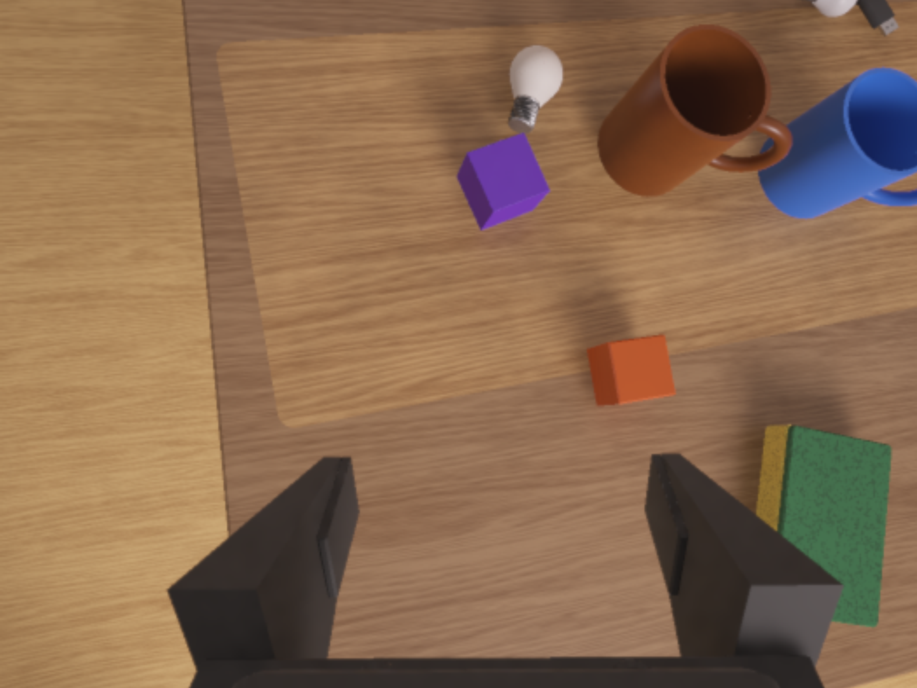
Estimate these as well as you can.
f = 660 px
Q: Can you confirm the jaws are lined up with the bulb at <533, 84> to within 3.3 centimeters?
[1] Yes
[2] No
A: 2
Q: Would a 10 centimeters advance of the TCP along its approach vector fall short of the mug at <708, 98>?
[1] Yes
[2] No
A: 1
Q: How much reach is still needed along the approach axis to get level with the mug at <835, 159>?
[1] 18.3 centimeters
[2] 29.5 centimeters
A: 2
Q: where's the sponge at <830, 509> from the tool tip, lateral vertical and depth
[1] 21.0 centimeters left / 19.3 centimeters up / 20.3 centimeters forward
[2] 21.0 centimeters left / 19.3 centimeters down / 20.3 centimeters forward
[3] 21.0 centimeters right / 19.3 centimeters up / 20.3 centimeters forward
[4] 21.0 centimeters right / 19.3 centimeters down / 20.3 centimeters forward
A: 4
